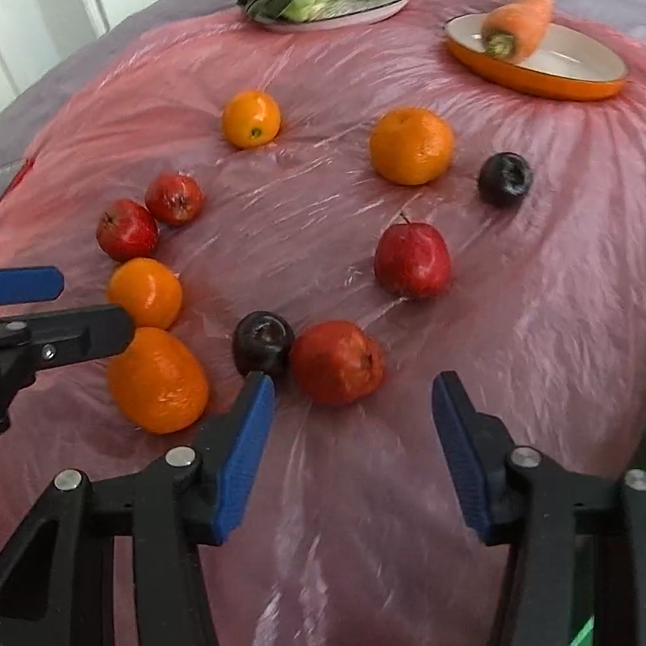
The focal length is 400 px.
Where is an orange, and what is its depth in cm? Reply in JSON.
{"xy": [157, 381], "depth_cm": 13.6}
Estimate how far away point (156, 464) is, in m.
0.072
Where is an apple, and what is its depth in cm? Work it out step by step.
Location: (412, 256)
Endpoints: (376, 248), (451, 272)
Apparent size = √((451 - 376)² + (272 - 248)²) = 79 px
Actual size ≈ 3.2 cm
Distance = focal length · actual size / apparent size = 400 · 3.2 / 79 = 16.2 cm
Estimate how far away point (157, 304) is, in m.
0.165
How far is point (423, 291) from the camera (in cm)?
15.4
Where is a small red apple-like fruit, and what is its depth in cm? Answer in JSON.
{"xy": [129, 233], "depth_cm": 18.5}
